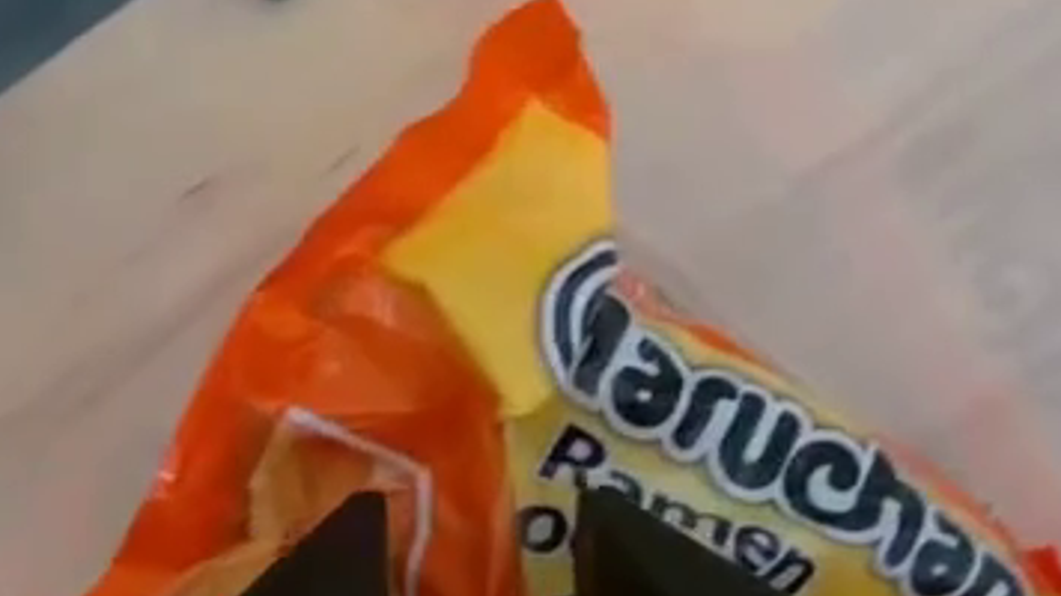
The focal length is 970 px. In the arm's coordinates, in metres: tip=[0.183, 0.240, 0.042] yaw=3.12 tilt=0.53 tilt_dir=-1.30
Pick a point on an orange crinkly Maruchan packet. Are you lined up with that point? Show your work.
Orange crinkly Maruchan packet: pixel (707, 463)
Spot straight below the gripper: (493, 527)
Offset right in the picture ≈ 0.023 m
Offset up in the picture ≈ 0.006 m
Picture right, in the arm's axes = (cos(yaw), sin(yaw)) = (cos(3.12), sin(3.12)) = (-1.000, 0.022)
Picture up, in the arm's axes = (-sin(yaw), cos(yaw)) = (-0.022, -1.000)
Move = offset right × picture right + offset up × picture up = 0.023 × (-1.000, 0.022) + 0.006 × (-0.022, -1.000) = (-0.023, -0.005) m
New position = tip + move = (0.183, 0.240) + (-0.023, -0.005) = (0.160, 0.235) m
Distance to move = √((-0.023)² + (-0.005)²) = 0.024 m
Lined up (within 0.02 m)? 0.024 ≥ 0.02, so no
